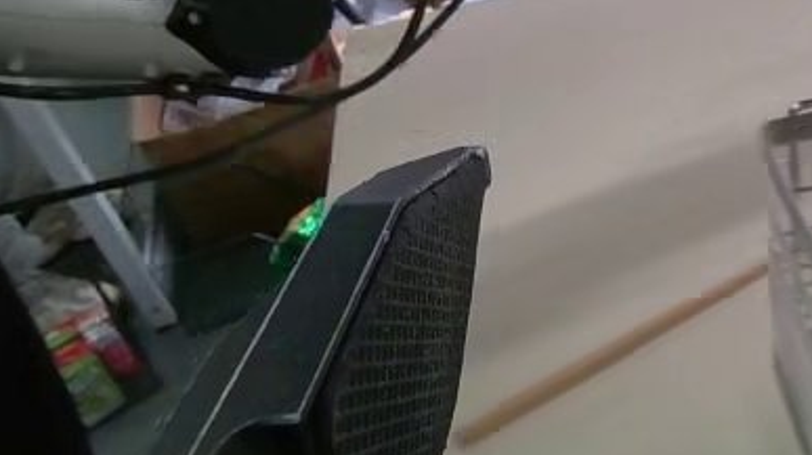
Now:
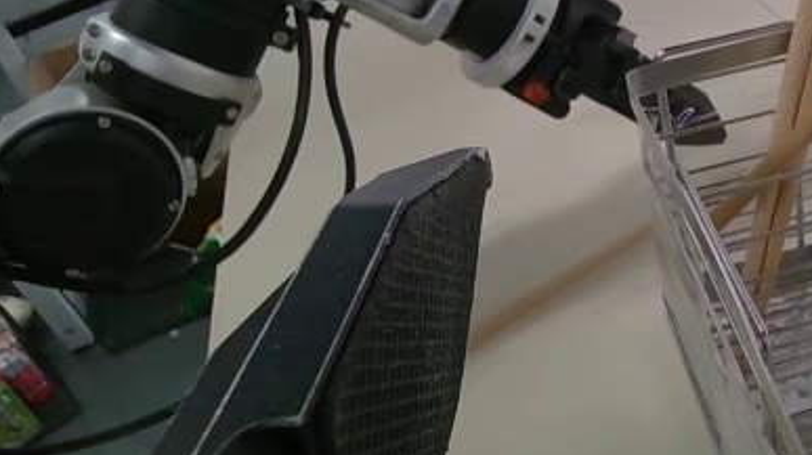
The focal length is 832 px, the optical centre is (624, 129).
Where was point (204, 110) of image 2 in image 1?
moved
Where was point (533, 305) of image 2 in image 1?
[631, 343]
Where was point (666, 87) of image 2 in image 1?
[800, 140]
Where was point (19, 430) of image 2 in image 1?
[105, 401]
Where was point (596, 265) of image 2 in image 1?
[696, 306]
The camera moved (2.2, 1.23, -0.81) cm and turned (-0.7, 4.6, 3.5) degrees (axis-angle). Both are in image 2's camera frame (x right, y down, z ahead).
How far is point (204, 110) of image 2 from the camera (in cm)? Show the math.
Match in image 1: it moved, so can't triangulate
Depth ≈ 31.1 cm
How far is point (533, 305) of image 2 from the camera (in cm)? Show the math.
Match in image 1: (631, 343)
Lens distortion: small
With the camera's turn undone = (631, 343) rotated by (0.7, -4.6, -3.5) degrees = (577, 334)
Shift in x = 577 - 533 = 44 px
Pixels from centre = 577 - 624 = -47 px
Depth = (focal length × move right - pixels from centre × move ahead) / shift = (832 × 2.2 - (-47) × (-0.81)) / 44 = (1830.4 - 38.07) / 44 = 1792.33 / 44 = 40.7 cm
